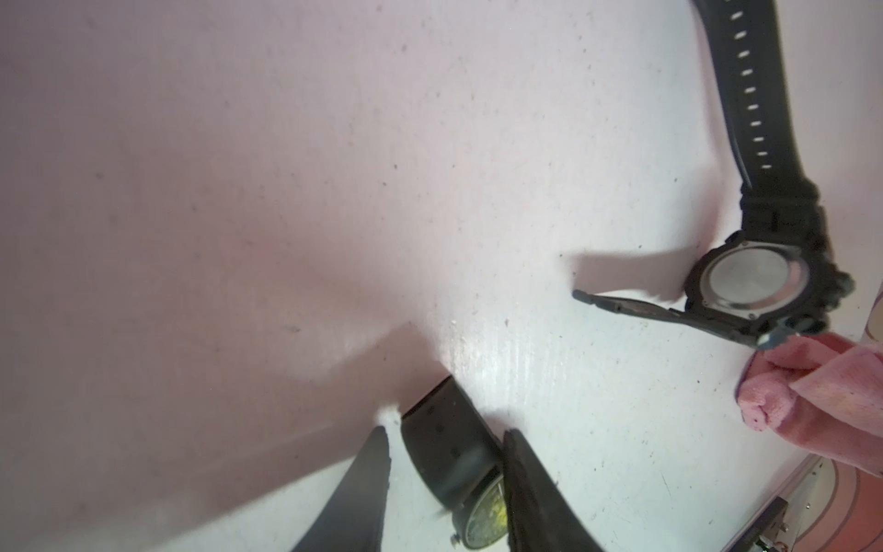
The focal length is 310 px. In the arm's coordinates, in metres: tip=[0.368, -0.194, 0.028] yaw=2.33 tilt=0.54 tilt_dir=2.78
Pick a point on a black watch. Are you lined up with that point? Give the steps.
Black watch: pixel (765, 286)
Going straight down, the gripper lands at: (443, 446)
Offset right in the picture: about 0.149 m
Offset up in the picture: about 0.032 m
Picture right, in the arm's axes = (cos(yaw), sin(yaw)) = (cos(2.33), sin(2.33)) = (-0.688, 0.725)
Picture up, in the arm's axes = (-sin(yaw), cos(yaw)) = (-0.725, -0.688)
Move = offset right * picture right + offset up * picture up = 0.149 * (-0.688, 0.725) + 0.032 * (-0.725, -0.688) = (-0.126, 0.086) m
Goal = tip + move = (0.368, -0.194) + (-0.126, 0.086) = (0.242, -0.108) m
Length of the move = sqrt((-0.126)^2 + 0.086^2) = 0.153 m
Lined up (within 0.02 m)? 0.153 >= 0.02, so no
